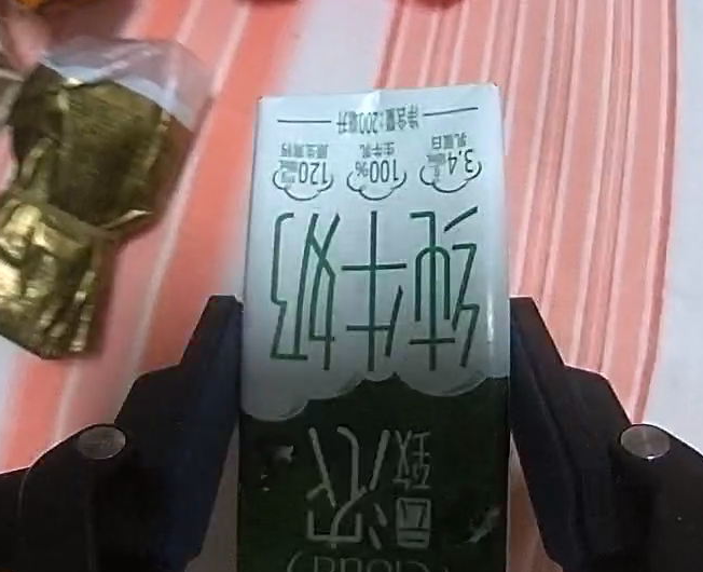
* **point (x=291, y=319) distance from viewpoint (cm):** 11.4
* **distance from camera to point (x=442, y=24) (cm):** 17.2
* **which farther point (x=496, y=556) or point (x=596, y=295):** point (x=596, y=295)
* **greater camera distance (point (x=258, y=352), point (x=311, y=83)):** point (x=311, y=83)
